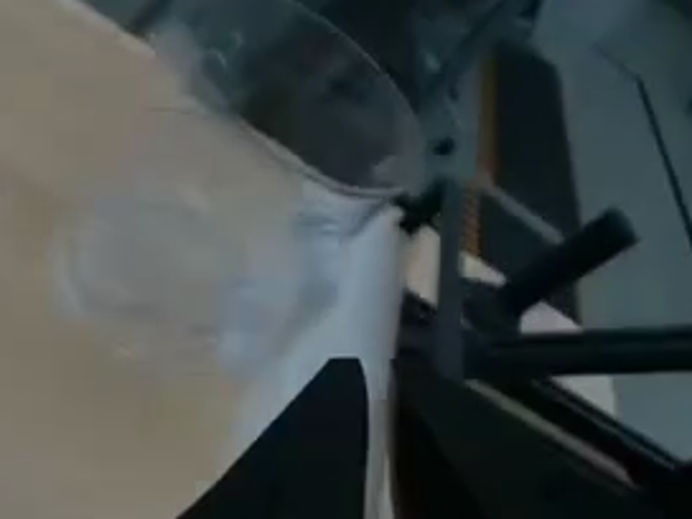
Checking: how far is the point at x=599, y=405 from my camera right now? 64.2 cm
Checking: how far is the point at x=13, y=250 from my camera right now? 22.5 cm
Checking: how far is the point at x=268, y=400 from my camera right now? 24.8 cm
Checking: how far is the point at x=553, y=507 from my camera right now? 6.6 cm
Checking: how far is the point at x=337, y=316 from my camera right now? 29.5 cm
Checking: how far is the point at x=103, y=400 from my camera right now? 21.4 cm
